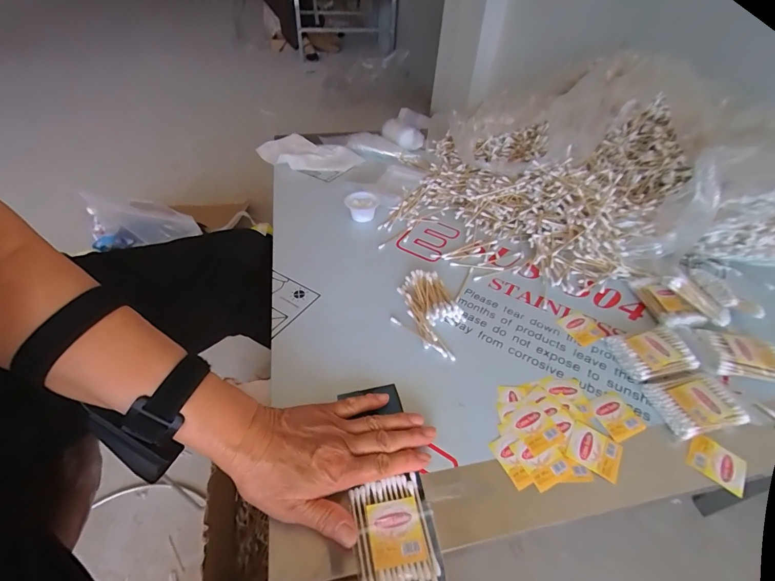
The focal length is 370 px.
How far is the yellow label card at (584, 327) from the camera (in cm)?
44.0
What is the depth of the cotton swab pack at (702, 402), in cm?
36.5
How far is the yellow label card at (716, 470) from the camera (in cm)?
33.4
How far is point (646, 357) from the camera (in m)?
0.398
